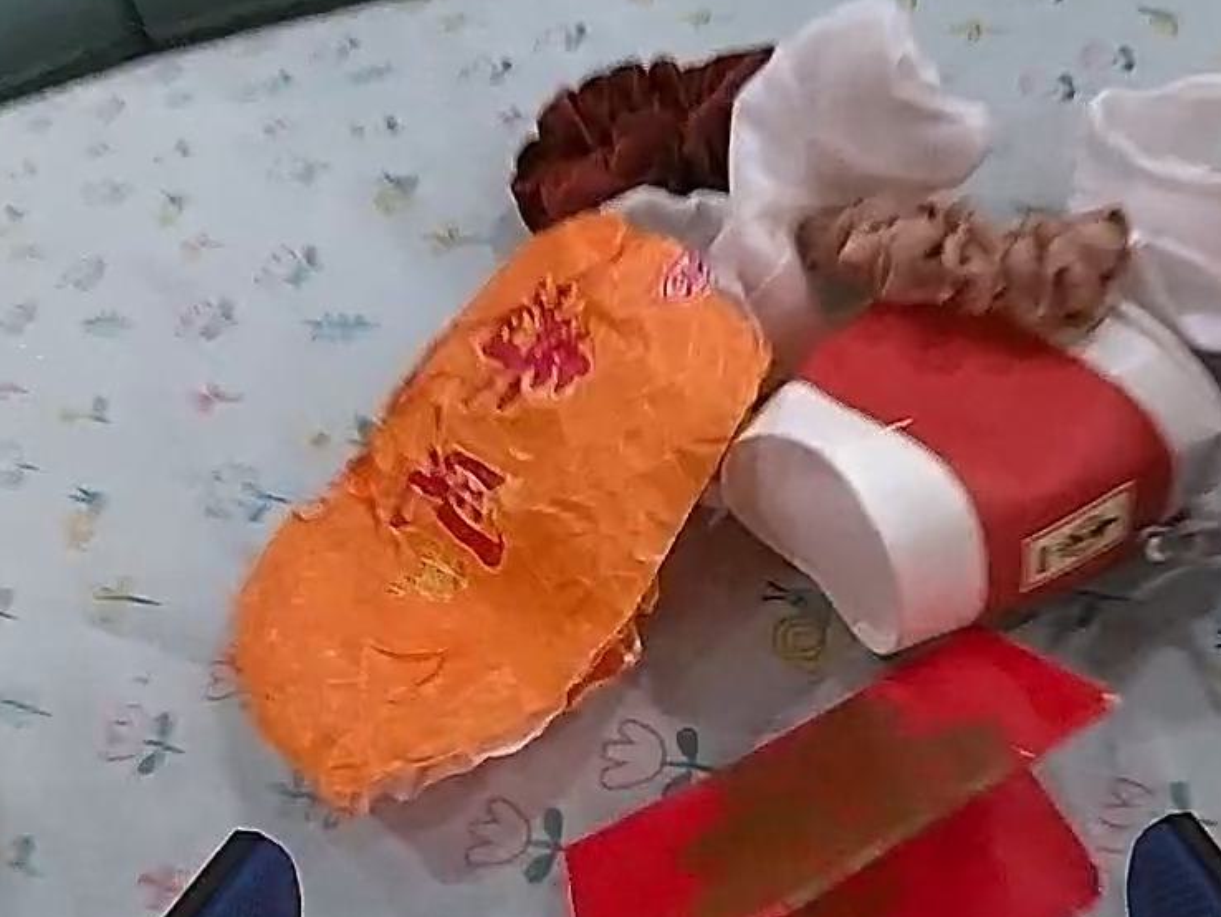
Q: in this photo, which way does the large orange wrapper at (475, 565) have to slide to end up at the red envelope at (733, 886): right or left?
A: right
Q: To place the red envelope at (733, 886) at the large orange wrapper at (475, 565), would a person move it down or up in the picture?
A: up
